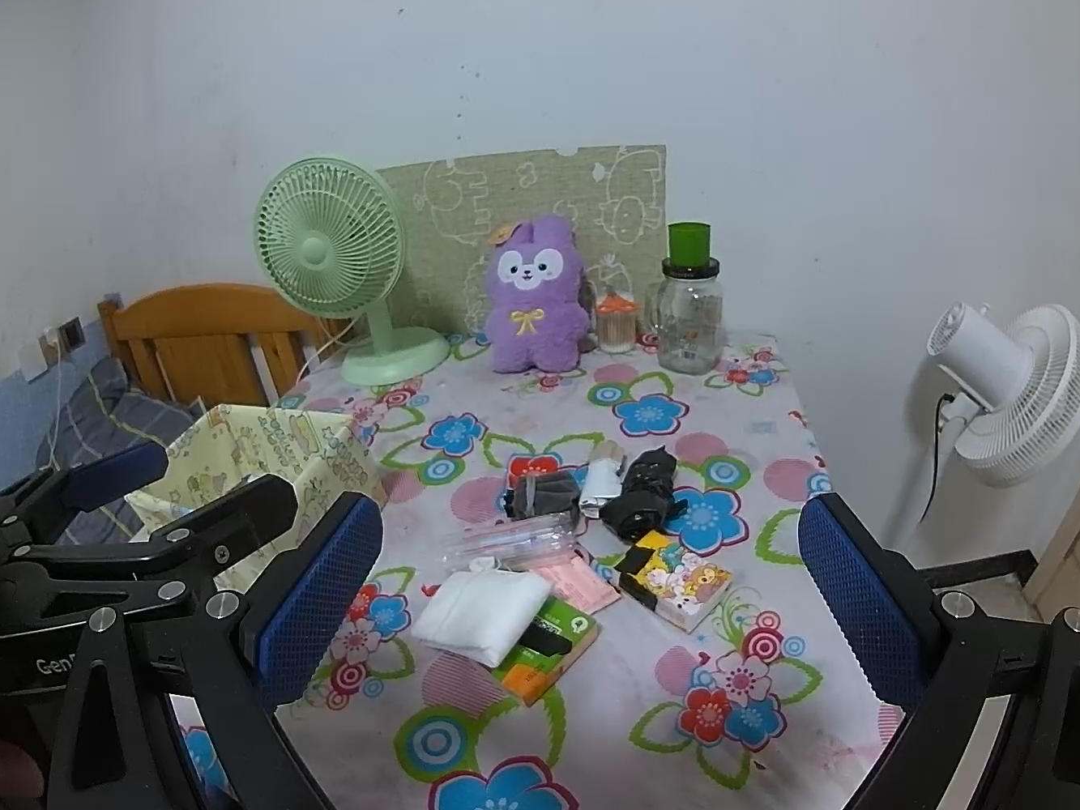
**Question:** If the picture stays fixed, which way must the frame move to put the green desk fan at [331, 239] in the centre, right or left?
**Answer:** left

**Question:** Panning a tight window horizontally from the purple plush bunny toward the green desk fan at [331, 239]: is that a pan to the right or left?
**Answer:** left

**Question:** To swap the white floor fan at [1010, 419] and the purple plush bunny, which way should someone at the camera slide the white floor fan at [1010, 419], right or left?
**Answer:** left

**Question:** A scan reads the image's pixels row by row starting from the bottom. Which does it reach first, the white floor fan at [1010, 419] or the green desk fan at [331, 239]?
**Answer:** the white floor fan

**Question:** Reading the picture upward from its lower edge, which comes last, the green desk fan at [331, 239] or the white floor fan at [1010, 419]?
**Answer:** the green desk fan

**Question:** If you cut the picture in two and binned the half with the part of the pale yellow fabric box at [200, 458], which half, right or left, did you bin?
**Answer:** left

